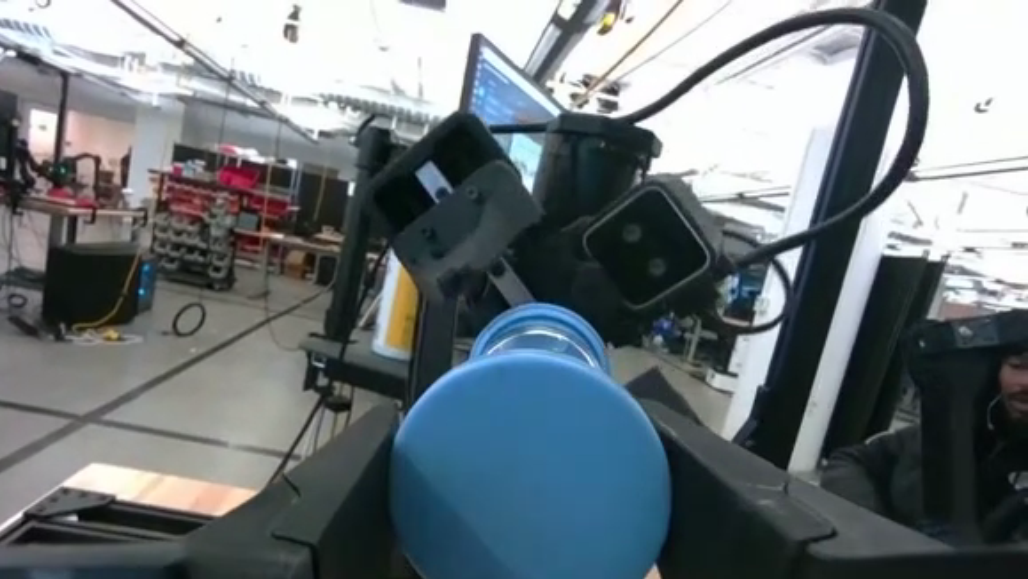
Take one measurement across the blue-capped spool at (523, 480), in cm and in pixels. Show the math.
Physical span ≈ 4.1 cm
Opposite edges: (404, 551), (642, 410)
Apparent span = √((642 - 404)² + (551 - 410)²) = 277 px
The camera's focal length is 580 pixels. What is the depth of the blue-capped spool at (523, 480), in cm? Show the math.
Distance from the camera = focal length × physical span / apparent span = 580 × 4.1 / 277 = 8.6 cm
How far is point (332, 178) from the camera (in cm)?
522.6
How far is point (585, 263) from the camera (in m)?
0.255
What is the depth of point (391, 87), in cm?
500.4
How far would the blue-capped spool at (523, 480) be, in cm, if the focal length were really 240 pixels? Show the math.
Distance from the camera = focal length × physical span / apparent span = 240 × 4.1 / 277 = 3.6 cm
